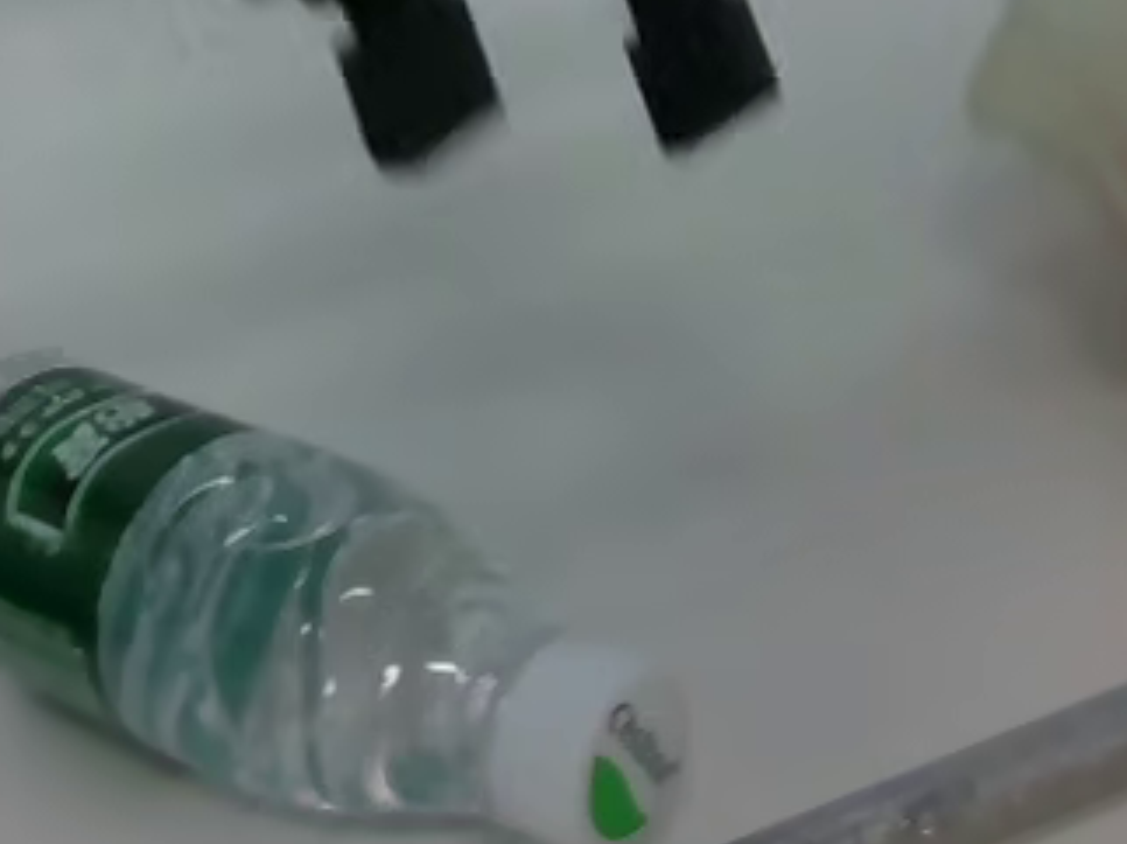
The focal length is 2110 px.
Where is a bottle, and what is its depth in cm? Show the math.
Position in the image: (211, 586)
Edges: (198, 776), (353, 465)
Span in the image = √((353 - 198)² + (776 - 465)²) = 347 px
Actual span ≈ 6.0 cm
Distance = focal length · actual span / span in the image = 2110 · 6.0 / 347 = 36.5 cm
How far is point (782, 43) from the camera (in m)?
0.650
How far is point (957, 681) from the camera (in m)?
0.381
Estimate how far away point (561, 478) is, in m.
0.460
